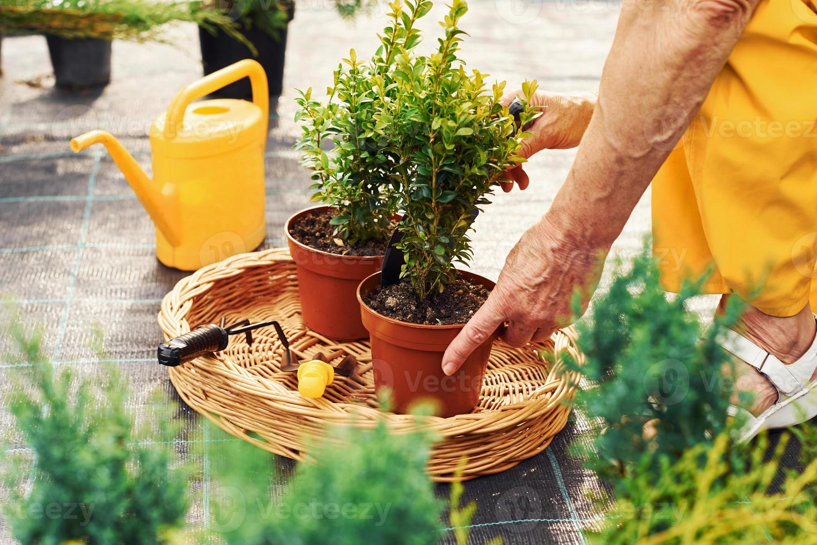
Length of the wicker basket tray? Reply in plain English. Lengthwise, the wicker basket tray comes in at around 1.5 ft.
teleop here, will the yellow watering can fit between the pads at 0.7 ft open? No
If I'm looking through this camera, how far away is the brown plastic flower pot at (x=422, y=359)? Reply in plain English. The distance between the lens and the brown plastic flower pot at (x=422, y=359) is 4.0 ft.
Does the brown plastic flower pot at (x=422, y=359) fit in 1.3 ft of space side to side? Yes
